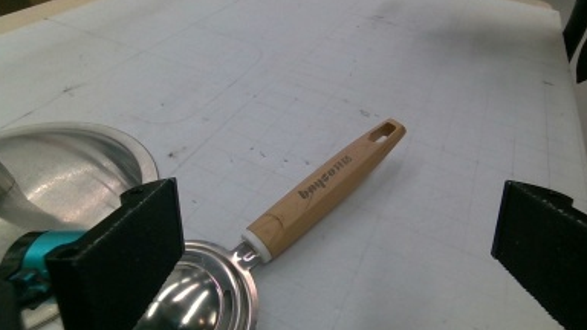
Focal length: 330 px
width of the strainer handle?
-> 2 cm
